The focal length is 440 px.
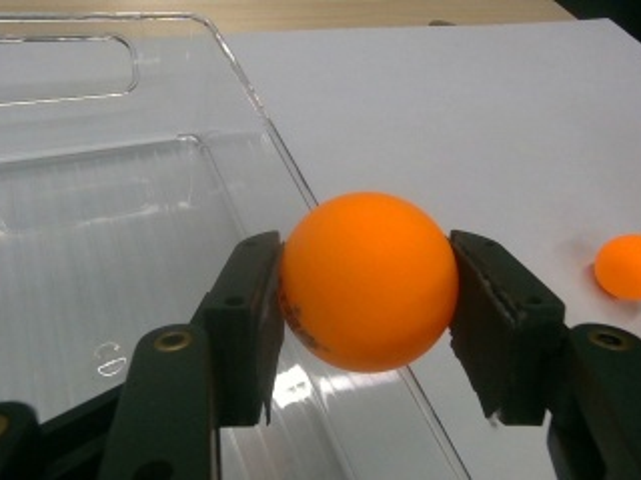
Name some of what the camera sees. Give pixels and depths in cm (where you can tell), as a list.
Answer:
- orange ball (365, 281): 7.2 cm
- clear bin (49, 261)

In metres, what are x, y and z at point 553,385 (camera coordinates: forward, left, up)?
(0.067, -0.036, -0.023)

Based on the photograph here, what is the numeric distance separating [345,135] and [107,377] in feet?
0.681

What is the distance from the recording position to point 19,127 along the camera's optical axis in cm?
24.1

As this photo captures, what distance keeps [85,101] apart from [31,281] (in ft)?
0.410

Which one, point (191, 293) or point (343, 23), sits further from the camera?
point (343, 23)

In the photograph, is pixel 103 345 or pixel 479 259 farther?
pixel 103 345

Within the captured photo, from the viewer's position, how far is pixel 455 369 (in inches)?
8.55

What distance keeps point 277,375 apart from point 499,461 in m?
0.108

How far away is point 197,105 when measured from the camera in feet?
0.920

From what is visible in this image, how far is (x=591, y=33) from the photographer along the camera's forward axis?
51.5 cm

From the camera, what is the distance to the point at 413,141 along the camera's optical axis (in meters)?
0.316

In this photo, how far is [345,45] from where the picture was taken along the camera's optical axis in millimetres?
369

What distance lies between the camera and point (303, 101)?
31.2 cm

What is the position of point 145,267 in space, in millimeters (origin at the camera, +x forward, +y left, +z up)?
(210, 85, -13)

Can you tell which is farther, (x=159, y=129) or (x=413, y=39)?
(x=413, y=39)

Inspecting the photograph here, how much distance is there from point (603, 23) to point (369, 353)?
2.145 ft

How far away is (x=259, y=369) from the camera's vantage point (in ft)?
0.238
